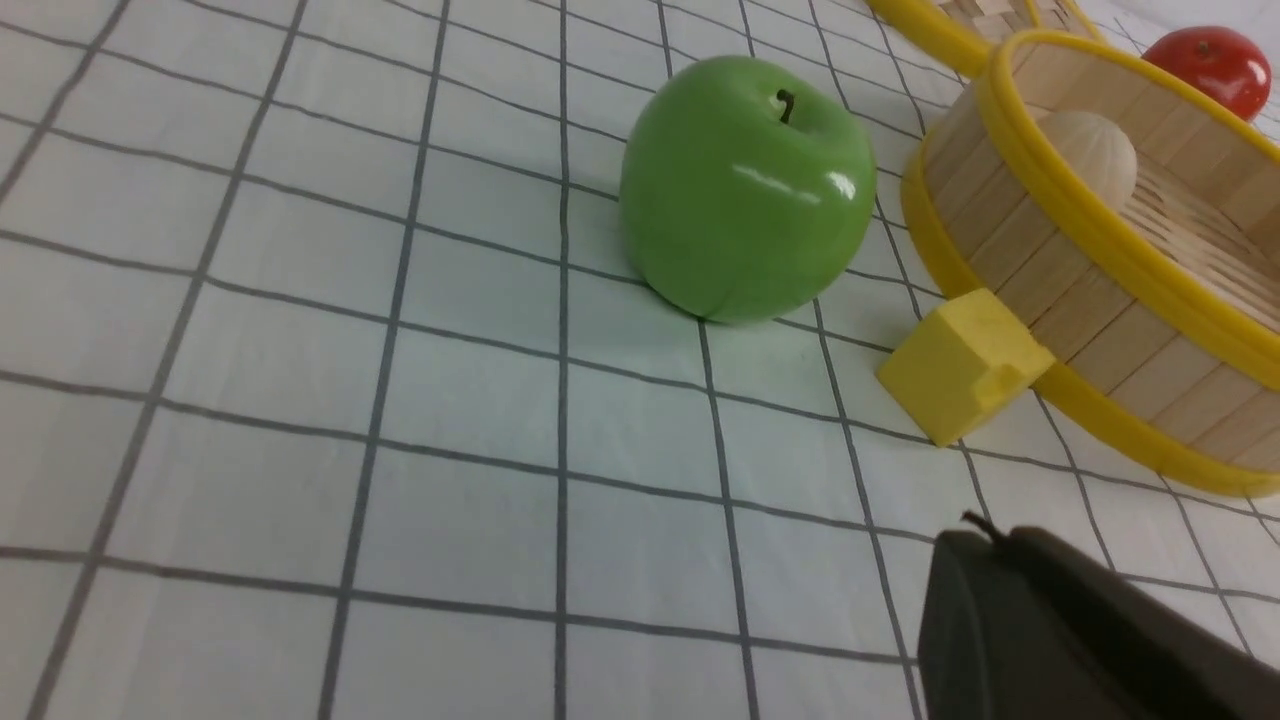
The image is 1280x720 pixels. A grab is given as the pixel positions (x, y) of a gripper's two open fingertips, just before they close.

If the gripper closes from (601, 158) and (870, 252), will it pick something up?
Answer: Yes

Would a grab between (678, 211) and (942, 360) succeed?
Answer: No

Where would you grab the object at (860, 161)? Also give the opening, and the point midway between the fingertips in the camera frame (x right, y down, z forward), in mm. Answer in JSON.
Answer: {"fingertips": [[604, 141], [867, 252]], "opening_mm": 88, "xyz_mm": [29, -52, 269]}

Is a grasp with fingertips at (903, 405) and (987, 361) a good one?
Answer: Yes

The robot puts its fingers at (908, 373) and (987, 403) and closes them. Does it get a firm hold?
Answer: No

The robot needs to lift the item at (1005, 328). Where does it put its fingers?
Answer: [[856, 356], [1034, 418]]

